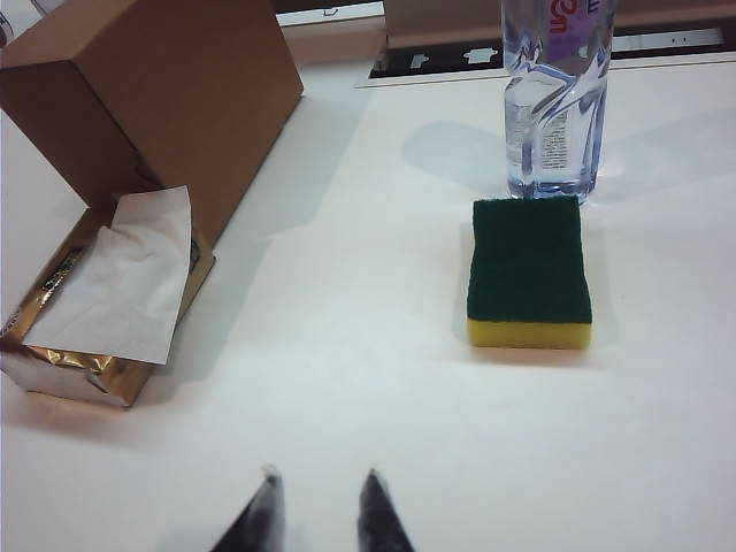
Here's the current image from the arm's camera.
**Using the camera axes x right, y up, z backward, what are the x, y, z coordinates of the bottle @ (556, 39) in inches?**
(3.9, 5.0, -11.2)

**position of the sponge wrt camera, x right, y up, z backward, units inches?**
(3.6, -0.4, -12.3)

